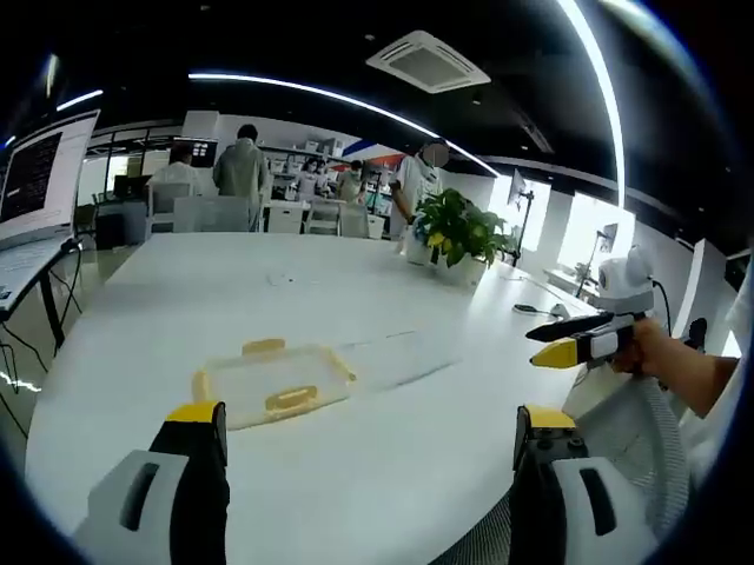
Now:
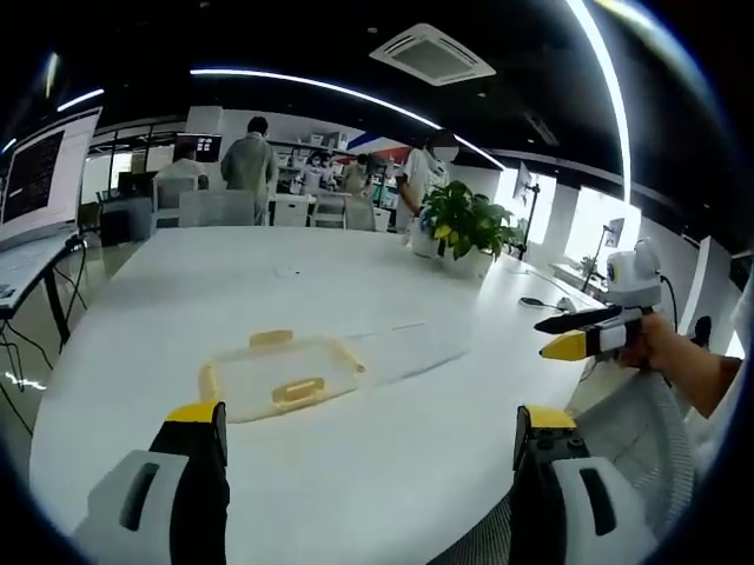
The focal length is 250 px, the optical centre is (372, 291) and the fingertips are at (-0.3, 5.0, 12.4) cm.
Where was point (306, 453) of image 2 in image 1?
[300, 460]
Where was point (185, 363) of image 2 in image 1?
[177, 369]
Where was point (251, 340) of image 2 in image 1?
[243, 349]
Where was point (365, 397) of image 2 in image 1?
[359, 404]
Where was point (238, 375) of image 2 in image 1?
[231, 383]
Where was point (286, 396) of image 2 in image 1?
[279, 403]
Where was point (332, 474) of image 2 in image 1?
[326, 481]
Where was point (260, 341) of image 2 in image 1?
[253, 350]
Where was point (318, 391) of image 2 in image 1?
[311, 399]
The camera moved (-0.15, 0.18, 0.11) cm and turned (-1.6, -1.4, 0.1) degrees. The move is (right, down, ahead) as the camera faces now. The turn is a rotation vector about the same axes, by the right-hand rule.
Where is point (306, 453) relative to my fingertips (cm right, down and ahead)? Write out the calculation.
Match in image 1: (300, 460)
Lens distortion: too large to triangulate
Depth by eye: about 19.1 cm
Right of the camera: about -6.1 cm
Down from the camera: about 15.1 cm
Offset = (right, down, depth) - fingertips = (-6.1, 15.1, 19.1) - (-0.3, 5.0, 12.4) = (-5.8, 10.1, 6.7) cm
Between the fingers? no
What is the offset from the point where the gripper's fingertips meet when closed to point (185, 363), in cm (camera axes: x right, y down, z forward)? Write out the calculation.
Match in image 1: (177, 369)
Lens distortion: too large to triangulate
Depth by eye: about 24.2 cm
Right of the camera: about -23.8 cm
Down from the camera: about 9.1 cm
Offset = (right, down, depth) - fingertips = (-23.8, 9.1, 24.2) - (-0.3, 5.0, 12.4) = (-23.5, 4.1, 11.8) cm
Between the fingers? no
